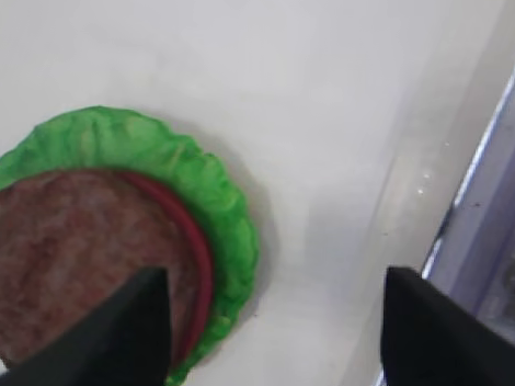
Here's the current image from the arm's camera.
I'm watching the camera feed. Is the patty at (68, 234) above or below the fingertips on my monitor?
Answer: Above.
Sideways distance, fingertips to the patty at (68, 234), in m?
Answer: Left by 0.073 m.
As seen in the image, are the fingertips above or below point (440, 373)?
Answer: Above.
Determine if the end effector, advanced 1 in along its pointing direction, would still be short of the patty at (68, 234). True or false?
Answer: True.
